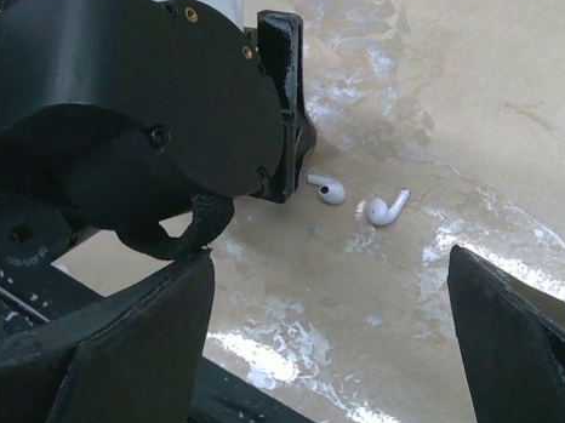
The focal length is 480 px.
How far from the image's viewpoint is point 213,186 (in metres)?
0.134

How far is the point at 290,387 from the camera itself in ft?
0.996

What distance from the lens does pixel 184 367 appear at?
125 millimetres

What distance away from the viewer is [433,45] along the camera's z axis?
32.8cm

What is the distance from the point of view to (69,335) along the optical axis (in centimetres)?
8.3

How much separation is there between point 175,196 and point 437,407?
0.214 m

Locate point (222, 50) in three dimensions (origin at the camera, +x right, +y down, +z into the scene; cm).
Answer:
(-1.7, -4.7, 13.9)

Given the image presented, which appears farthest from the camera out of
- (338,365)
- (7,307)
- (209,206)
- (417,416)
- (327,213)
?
(7,307)

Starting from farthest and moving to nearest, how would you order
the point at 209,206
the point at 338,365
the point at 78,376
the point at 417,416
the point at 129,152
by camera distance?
the point at 338,365
the point at 417,416
the point at 209,206
the point at 129,152
the point at 78,376

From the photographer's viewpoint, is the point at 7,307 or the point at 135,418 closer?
the point at 135,418

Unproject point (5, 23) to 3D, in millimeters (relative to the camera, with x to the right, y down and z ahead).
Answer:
(-72, -49, 131)

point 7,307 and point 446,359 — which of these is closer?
point 446,359

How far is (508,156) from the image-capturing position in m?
0.291

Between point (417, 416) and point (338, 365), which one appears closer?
point (417, 416)

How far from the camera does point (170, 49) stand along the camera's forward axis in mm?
123

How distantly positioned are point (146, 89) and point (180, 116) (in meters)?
0.011

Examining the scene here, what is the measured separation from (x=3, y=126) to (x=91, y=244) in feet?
0.913

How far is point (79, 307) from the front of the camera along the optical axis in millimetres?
374

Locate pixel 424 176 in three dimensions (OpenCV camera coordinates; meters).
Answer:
(0.094, -0.023, 0.307)

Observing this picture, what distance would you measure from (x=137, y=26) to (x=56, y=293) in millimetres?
317

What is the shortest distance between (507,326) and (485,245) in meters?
0.205

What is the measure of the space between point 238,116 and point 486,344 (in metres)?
0.090

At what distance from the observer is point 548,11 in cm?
30.6
